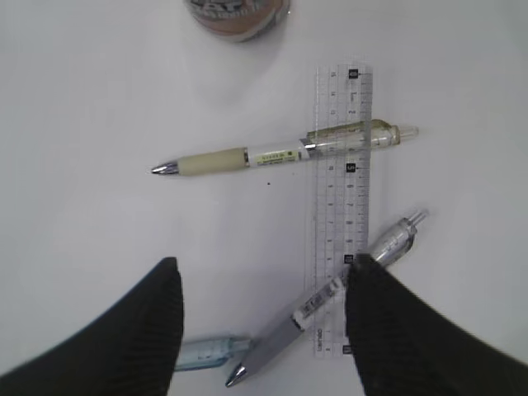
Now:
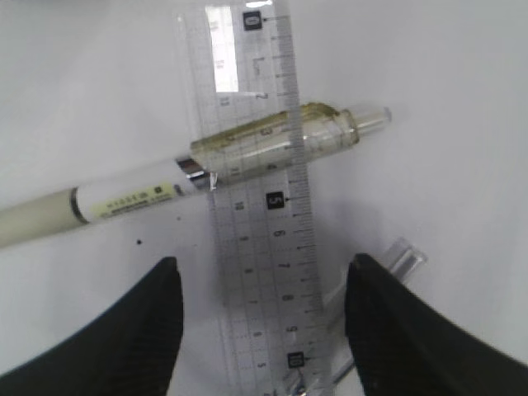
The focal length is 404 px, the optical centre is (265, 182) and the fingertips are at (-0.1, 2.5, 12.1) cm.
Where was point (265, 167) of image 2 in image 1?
[347, 149]
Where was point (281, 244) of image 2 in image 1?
[350, 192]
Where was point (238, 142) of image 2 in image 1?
[335, 134]
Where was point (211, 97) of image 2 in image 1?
[326, 109]
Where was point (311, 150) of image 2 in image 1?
[373, 144]
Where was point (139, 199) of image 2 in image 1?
[279, 157]
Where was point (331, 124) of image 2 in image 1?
[386, 131]
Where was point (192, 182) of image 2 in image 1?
[308, 151]
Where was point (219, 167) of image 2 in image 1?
[323, 146]
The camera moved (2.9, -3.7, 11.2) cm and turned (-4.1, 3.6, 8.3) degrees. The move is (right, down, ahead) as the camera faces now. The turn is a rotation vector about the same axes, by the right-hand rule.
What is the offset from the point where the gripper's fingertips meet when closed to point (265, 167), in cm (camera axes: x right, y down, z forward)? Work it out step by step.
Match in image 1: (347, 149)
Lens distortion: small
With the camera's turn undone = (347, 149) rotated by (4.1, -3.6, -8.3) degrees = (314, 111)
Disparity in y = 111 − 167 = -56 px
Pixels from centre = 111 − 182 = -71 px
Depth = (focal length × move down − pixels from centre × move ahead) / disparity = (404 × (-3.7) − (-71) × 11.2) / (-56) = (-1494.8 − (-795.2)) / (-56) = -699.6 / (-56) = 12.5 cm
Right of the camera = (x − centre x) × depth / focal length = (265 − 265) × 12.5 / 404 = 0.0 cm
Down from the camera = (y − centre y) × depth / focal length = (167 − 182) × 12.5 / 404 = -0.5 cm
Offset = (right, down, depth) − fingertips = (0.0, -0.5, 12.5) − (-0.1, 2.5, 12.1) = (0.1, -3.0, 0.4) cm
Would closing now pinch that exact spot? no
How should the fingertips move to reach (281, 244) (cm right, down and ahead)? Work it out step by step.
Match in image 1: (350, 192)
Lens distortion: small
With the camera's turn undone = (350, 192) rotated by (4.1, -3.6, -8.3) degrees = (322, 153)
Disparity in y = 153 − 244 = -91 px
Pixels from centre = 153 − 182 = -29 px
Depth = (focal length × move down − pixels from centre × move ahead) / disparity = (404 × (-3.7) − (-29) × 11.2) / (-91) = (-1494.8 − (-324.8)) / (-91) = -1170 / (-91) = 12.9 cm
Right of the camera = (x − centre x) × depth / focal length = (281 − 265) × 12.9 / 404 = 0.5 cm
Down from the camera = (y − centre y) × depth / focal length = (244 − 182) × 12.9 / 404 = 2.0 cm
Offset = (right, down, depth) − fingertips = (0.5, 2.0, 12.9) − (-0.1, 2.5, 12.1) = (0.6, -0.5, 0.8) cm
Would closing now pinch that exact spot? maybe
